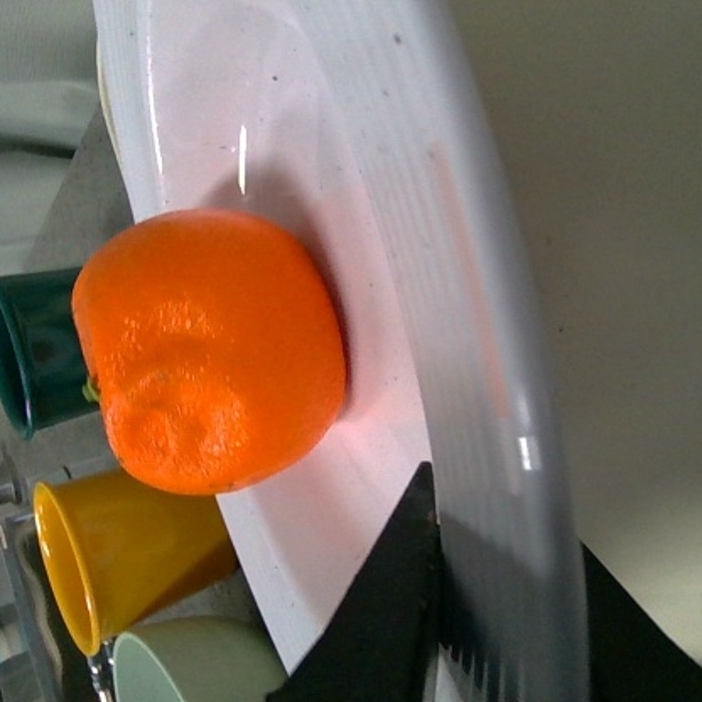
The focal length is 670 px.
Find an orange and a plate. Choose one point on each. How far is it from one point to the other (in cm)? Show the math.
Orange: pixel (206, 319), depth ~ 13.5 cm
Plate: pixel (287, 73), depth ~ 14.8 cm
Gap across the image ~ 5.6 cm
Depth gap = 14.8 - 13.5 = 1.3 cm
Straight-line distance = sqrt(gap across the image**2 + depth gap**2) = sqrt(5.6**2 + 1.3**2) = 5.7 cm
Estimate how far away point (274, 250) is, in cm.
14.5
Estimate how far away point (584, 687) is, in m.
0.06
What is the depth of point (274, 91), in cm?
15.3
